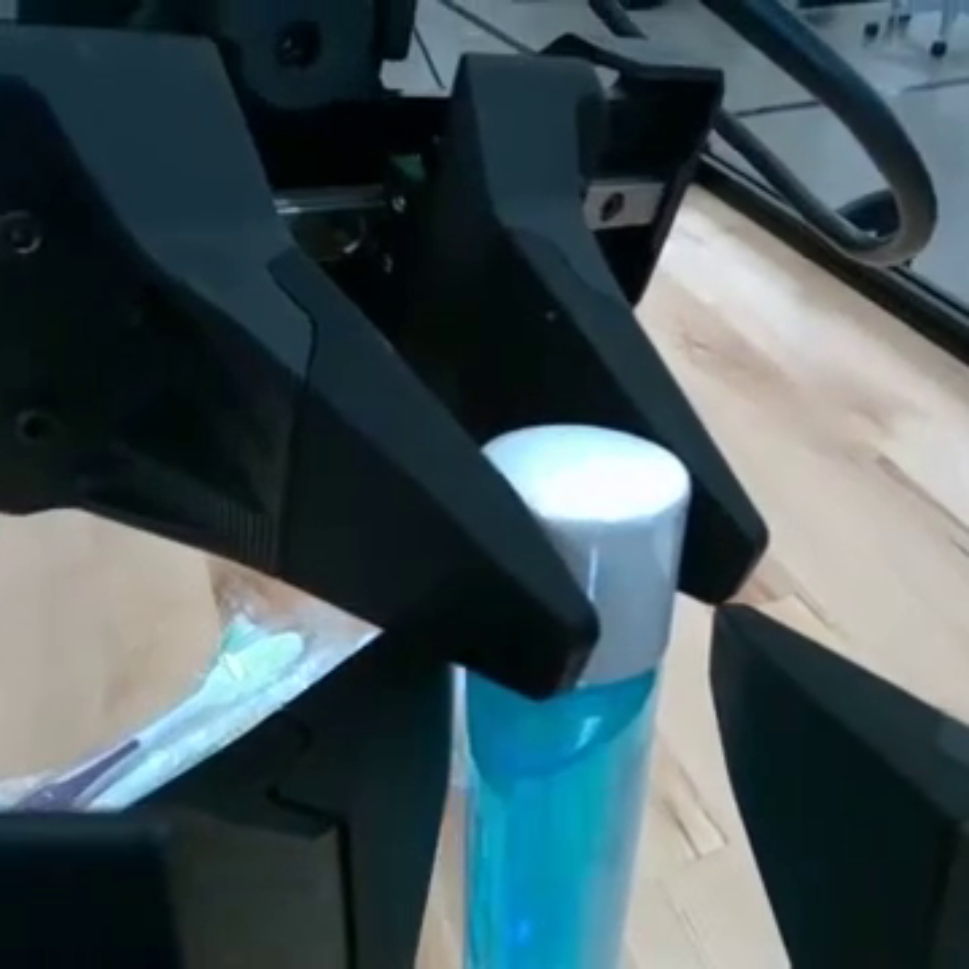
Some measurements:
1. How far above or below the gripper's pointing line is the small teal bottle in the wrist camera image? No need to be exact. Reply in plain English.
For the arm to point straight at the small teal bottle, its up/down shift in the gripper's own frame is 26 millimetres up.
